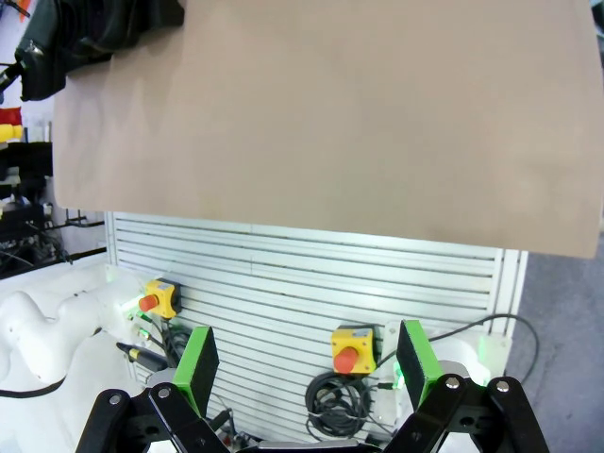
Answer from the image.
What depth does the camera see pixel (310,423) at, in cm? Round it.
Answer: 68 centimetres
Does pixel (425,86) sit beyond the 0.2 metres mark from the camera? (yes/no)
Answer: Yes
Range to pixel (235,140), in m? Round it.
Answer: 0.52 metres
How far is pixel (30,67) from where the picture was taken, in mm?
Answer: 447 millimetres
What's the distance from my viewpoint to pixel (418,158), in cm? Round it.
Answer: 42 centimetres
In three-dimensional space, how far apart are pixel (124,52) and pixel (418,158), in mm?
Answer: 633 millimetres
